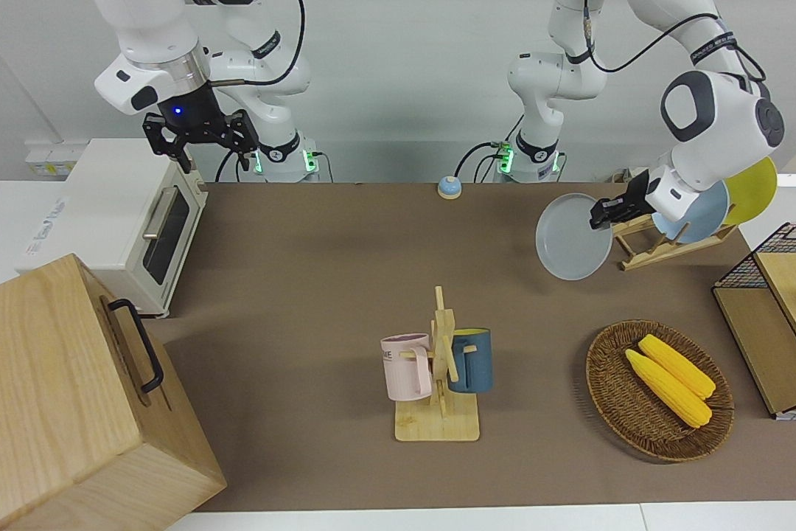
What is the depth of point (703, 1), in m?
0.750
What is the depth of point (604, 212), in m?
0.847
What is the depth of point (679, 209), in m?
0.739
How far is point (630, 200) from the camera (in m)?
0.823
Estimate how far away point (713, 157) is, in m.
0.682
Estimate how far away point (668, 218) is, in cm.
74.5
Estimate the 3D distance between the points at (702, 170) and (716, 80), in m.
0.134
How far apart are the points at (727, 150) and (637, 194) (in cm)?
16.0
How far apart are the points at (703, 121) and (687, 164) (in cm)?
6.7
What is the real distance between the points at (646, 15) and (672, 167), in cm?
28.1
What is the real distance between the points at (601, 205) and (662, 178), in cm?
12.4
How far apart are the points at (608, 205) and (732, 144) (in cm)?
22.2
